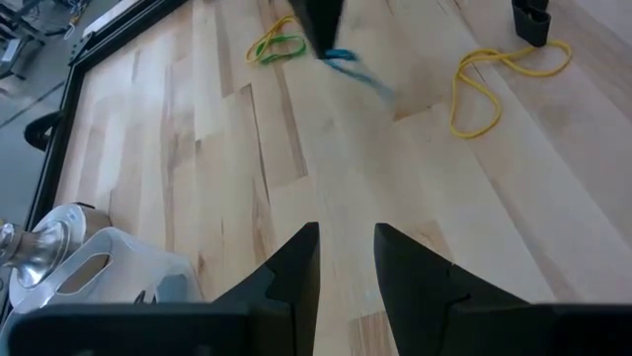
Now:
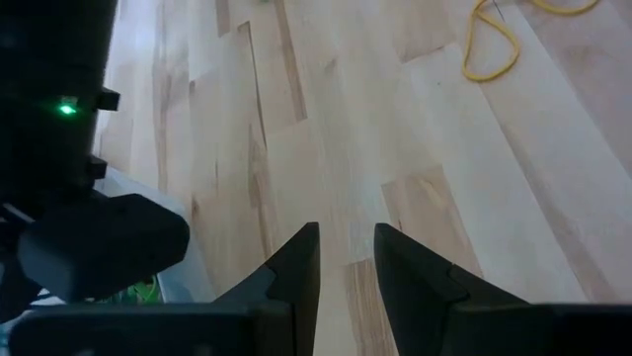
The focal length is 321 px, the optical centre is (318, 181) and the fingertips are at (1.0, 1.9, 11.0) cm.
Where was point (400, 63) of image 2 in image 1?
[393, 122]
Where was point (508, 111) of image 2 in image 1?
[495, 166]
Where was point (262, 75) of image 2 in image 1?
[264, 134]
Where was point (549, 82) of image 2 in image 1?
[531, 139]
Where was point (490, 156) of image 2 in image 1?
[482, 211]
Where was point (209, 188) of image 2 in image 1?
[216, 245]
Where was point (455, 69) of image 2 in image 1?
[443, 127]
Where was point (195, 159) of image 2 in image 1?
[201, 217]
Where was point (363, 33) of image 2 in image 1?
[358, 94]
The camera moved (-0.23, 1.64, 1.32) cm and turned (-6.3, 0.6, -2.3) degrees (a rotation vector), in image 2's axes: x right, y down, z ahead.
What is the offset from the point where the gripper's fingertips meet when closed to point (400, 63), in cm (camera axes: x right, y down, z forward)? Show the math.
In image 1: (393, 122)
Lens distortion: small
Corrected for the turn = (393, 122) rotated by (6.3, -0.6, 2.3) degrees = (394, 88)
Shift in y = 88 - 63 = 25 px
Pixels from centre = 88 - 181 = -93 px
Depth = (focal length * move down - pixels from centre * move ahead) / shift = (321 * 1.64 - (-93) * 1.32) / 25 = (526.44 - (-122.76)) / 25 = 649.2 / 25 = 26.0 cm
Right of the camera = (x - centre x) * depth / focal length = (400 - 318) * 26.0 / 321 = 6.6 cm
Down from the camera = (y - centre y) * depth / focal length = (63 - 181) * 26.0 / 321 = -9.6 cm
Offset = (right, down, depth) - fingertips = (6.6, -9.6, 26.0) - (1.0, 1.9, 11.0) = (5.6, -11.5, 15.0) cm
Between the fingers? no
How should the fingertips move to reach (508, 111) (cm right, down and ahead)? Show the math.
In image 1: (495, 166)
Lens distortion: small
Corrected for the turn = (495, 166) rotated by (6.3, -0.6, 2.3) degrees = (494, 138)
Shift in y = 138 - 111 = 27 px
Pixels from centre = 138 - 181 = -43 px
Depth = (focal length * move down - pixels from centre * move ahead) / shift = (321 * 1.64 - (-43) * 1.32) / 27 = (526.44 - (-56.76)) / 27 = 583.2 / 27 = 21.6 cm
Right of the camera = (x - centre x) * depth / focal length = (508 - 318) * 21.6 / 321 = 12.8 cm
Down from the camera = (y - centre y) * depth / focal length = (111 - 181) * 21.6 / 321 = -4.7 cm
Offset = (right, down, depth) - fingertips = (12.8, -4.7, 21.6) - (1.0, 1.9, 11.0) = (11.8, -6.6, 10.6) cm
Between the fingers? no
